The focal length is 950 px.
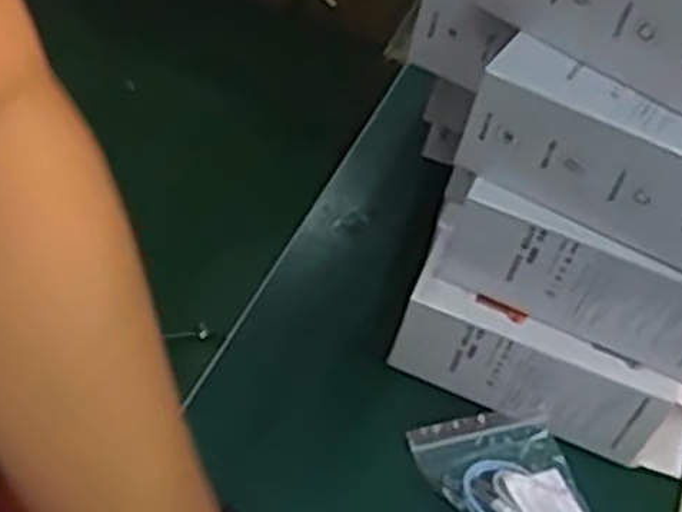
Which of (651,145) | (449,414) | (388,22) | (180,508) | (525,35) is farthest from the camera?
(388,22)

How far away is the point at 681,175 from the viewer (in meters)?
0.522

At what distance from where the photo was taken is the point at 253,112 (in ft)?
6.713

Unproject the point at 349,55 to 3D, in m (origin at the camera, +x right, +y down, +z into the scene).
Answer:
(0.014, -0.403, 1.921)

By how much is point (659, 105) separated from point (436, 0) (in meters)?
0.159

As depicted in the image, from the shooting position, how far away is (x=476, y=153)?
23.06 inches

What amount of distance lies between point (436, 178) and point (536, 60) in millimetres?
270

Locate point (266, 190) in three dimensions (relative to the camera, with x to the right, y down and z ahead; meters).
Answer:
(-0.162, -0.140, 2.042)

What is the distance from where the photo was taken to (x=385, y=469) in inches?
24.35

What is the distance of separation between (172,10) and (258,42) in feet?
0.715

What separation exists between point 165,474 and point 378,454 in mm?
340

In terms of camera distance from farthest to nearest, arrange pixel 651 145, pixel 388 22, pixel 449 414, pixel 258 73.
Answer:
pixel 258 73 → pixel 388 22 → pixel 449 414 → pixel 651 145

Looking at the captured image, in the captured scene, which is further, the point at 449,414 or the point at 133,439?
the point at 449,414

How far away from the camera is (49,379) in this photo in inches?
11.80

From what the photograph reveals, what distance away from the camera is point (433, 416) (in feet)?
2.086

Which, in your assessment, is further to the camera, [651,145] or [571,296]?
[571,296]

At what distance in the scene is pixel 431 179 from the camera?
33.30 inches

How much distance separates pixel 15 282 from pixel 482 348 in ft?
1.240

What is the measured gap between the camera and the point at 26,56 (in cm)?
30.8

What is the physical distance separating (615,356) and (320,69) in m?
1.435

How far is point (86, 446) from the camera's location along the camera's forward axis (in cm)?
29.7

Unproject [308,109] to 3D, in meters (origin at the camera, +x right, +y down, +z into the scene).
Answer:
(-0.071, -0.306, 1.990)
